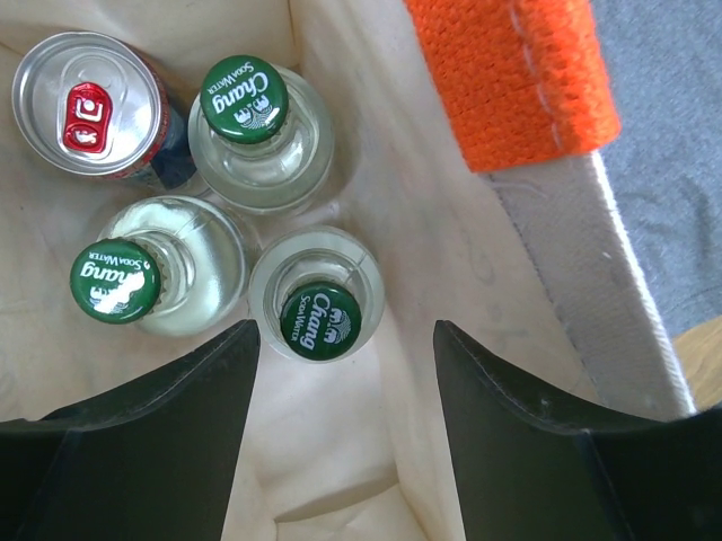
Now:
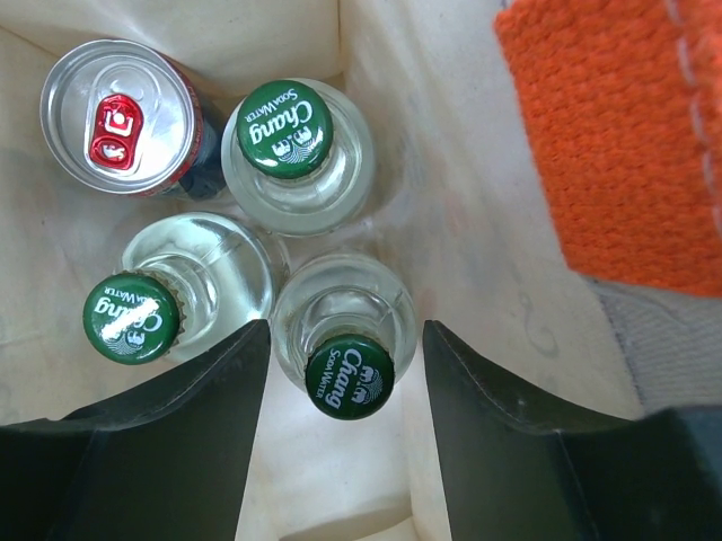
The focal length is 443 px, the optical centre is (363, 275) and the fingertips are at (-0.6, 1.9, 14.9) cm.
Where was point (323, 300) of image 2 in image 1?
[293, 266]
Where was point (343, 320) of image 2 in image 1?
[312, 275]
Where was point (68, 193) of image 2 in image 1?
[44, 183]
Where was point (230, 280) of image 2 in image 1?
[204, 252]
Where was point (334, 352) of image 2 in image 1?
[304, 297]
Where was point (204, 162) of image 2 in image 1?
[173, 148]
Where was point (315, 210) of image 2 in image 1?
[280, 183]
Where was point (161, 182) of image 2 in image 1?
[133, 162]
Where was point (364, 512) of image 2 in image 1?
[354, 484]
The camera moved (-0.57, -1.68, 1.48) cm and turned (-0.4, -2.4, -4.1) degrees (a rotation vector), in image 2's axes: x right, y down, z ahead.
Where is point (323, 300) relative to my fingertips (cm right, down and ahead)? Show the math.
Match in image 1: (293, 266)
Lens distortion: small
Without the rotation = (293, 266) rotated by (0.4, 2.4, 4.1) degrees = (313, 259)
Shift in y = 259 - 300 = -41 px
Pixels from centre = 259 - 275 = -16 px
Depth = (focal length * move down - pixels from centre * move ahead) / shift = (443 * (-1.68) - (-16) * 1.48) / (-41) = (-744.24 - (-23.68)) / (-41) = -720.56 / (-41) = 17.6 cm
Right of the camera = (x - centre x) * depth / focal length = (323 - 363) * 17.6 / 443 = -1.6 cm
Down from the camera = (y - centre y) * depth / focal length = (300 - 275) * 17.6 / 443 = 1.0 cm
From the fingertips = (right, down, depth) - fingertips = (-1.6, 1.0, 17.6) - (-0.6, 1.9, 14.9) = (-1.0, -0.9, 2.7) cm
If I closed now, would that point be between the fingertips? no
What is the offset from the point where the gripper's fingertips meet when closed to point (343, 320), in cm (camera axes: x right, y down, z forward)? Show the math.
Match in image 1: (312, 275)
Lens distortion: small
Without the rotation = (312, 275) rotated by (0.4, 2.4, 4.1) degrees = (331, 269)
Shift in y = 269 - 320 = -51 px
Pixels from centre = 269 - 275 = -6 px
Depth = (focal length * move down - pixels from centre * move ahead) / shift = (443 * (-1.68) - (-6) * 1.48) / (-51) = (-744.24 - (-8.88)) / (-51) = -735.36 / (-51) = 14.4 cm
Right of the camera = (x - centre x) * depth / focal length = (343 - 363) * 14.4 / 443 = -0.7 cm
Down from the camera = (y - centre y) * depth / focal length = (320 - 275) * 14.4 / 443 = 1.5 cm
From the fingertips = (right, down, depth) - fingertips = (-0.7, 1.5, 14.4) - (-0.6, 1.9, 14.9) = (-0.1, -0.4, -0.5) cm
If I closed now, would that point be between the fingertips? yes
